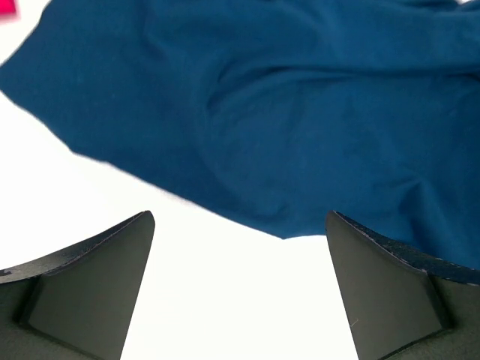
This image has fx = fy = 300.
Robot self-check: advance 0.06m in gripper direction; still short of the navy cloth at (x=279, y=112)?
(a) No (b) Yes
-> (b) Yes
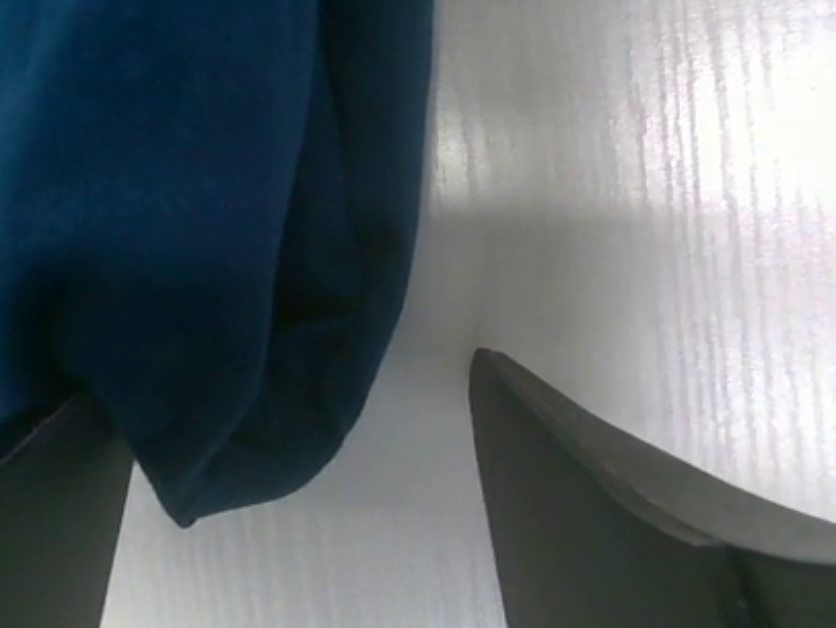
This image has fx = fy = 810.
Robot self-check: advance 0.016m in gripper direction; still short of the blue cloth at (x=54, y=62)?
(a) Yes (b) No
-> (a) Yes
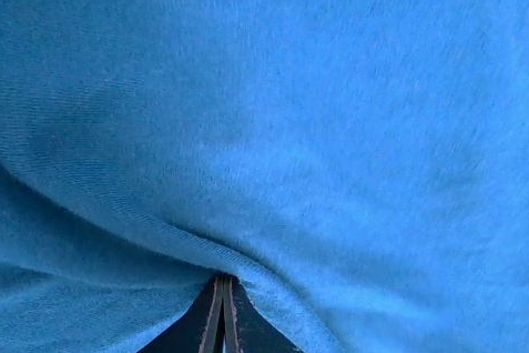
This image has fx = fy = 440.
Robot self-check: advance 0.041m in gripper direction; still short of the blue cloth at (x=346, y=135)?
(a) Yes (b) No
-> (b) No
